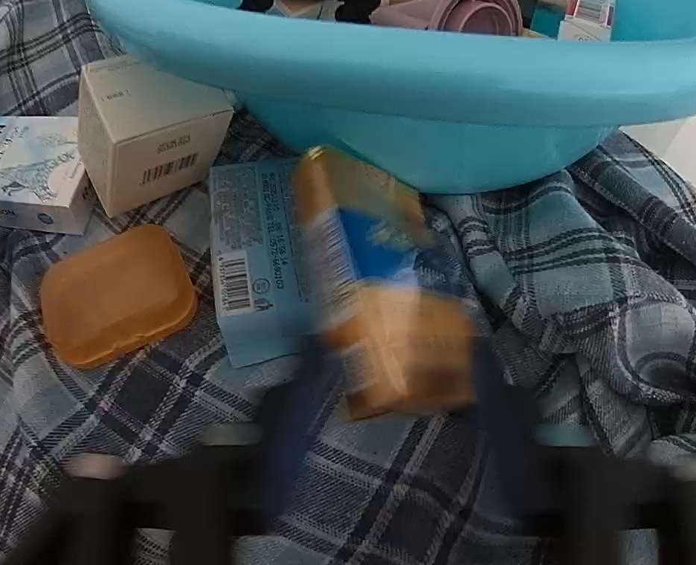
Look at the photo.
Between the spot at (64, 169) and the spot at (560, 296), which is nearer the lens?

the spot at (560, 296)

If I'm looking through this camera, how far away is the spot at (411, 210)? Round it.

0.16 metres

Calculate the distance from the spot at (560, 296) to the spot at (64, 169). Round it.

0.21 metres

the camera and the spot at (169, 104) more than 0.075 metres apart?

yep

Is the spot at (382, 178) less than 0.2 metres away from where the picture was taken?

yep

please estimate depth for the spot at (526, 548)
Round it.

0.11 metres

